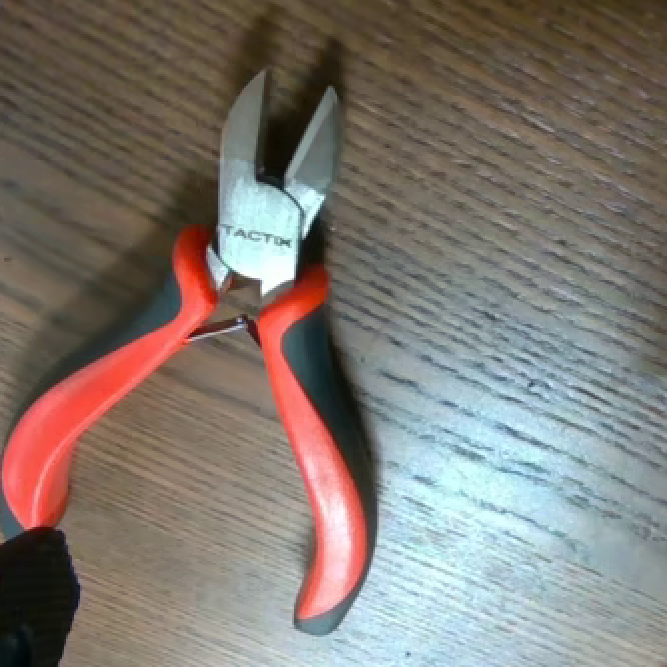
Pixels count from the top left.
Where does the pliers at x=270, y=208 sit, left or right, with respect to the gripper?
left

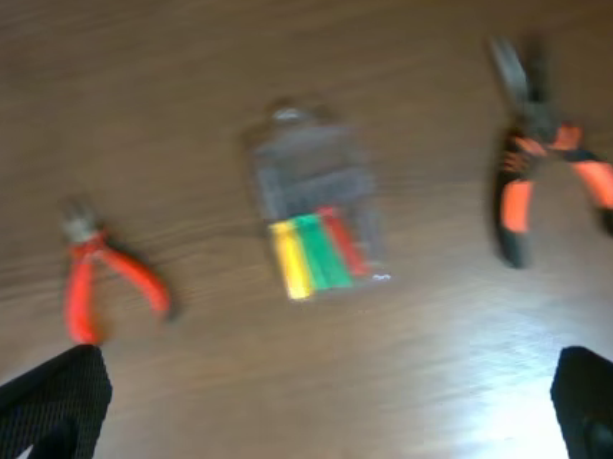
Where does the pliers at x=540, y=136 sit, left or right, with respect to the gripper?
right

